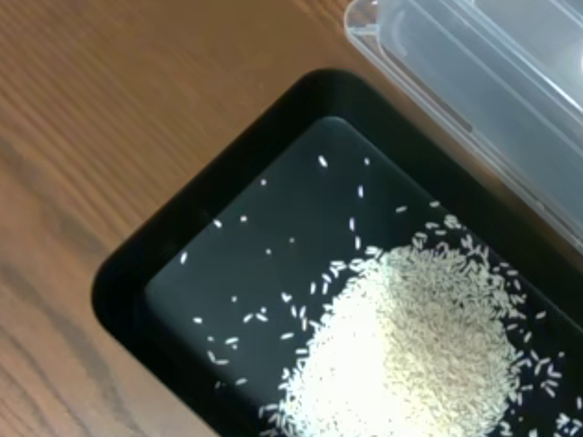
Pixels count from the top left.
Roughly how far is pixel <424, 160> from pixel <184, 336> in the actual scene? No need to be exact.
about 17 cm

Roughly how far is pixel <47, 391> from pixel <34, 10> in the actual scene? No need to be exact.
about 23 cm

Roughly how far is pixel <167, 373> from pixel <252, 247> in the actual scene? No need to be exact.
about 8 cm

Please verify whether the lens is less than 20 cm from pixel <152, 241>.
no

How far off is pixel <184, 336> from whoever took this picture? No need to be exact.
about 34 cm

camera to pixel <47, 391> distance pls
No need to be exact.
about 33 cm

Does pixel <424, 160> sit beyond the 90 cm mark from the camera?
no

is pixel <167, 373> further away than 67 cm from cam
no

